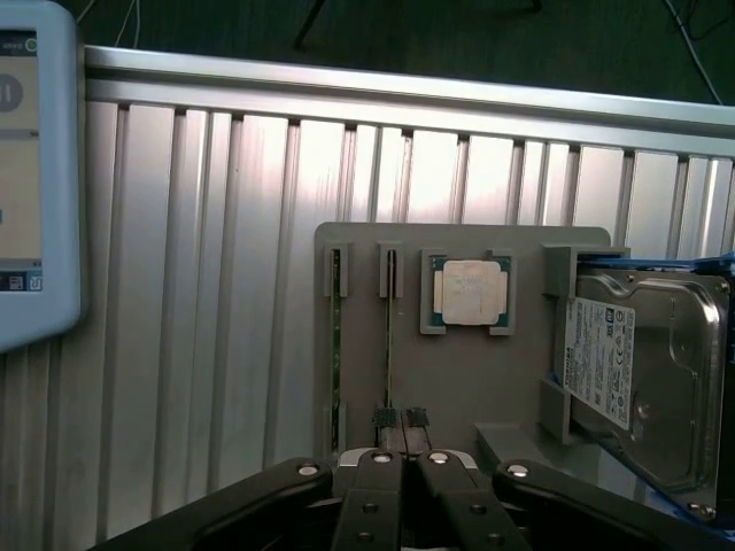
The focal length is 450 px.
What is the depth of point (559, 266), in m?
0.292
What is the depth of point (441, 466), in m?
0.105
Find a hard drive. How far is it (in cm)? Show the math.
Pixel: (647, 349)
Edges: (645, 265), (645, 480)
Apparent span = 480 - 265 = 215 px
Real span ~ 10.2 cm
Distance from the camera = focal length * real span / apparent span = 450 * 10.2 / 215 = 21.3 cm
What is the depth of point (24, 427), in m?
0.325
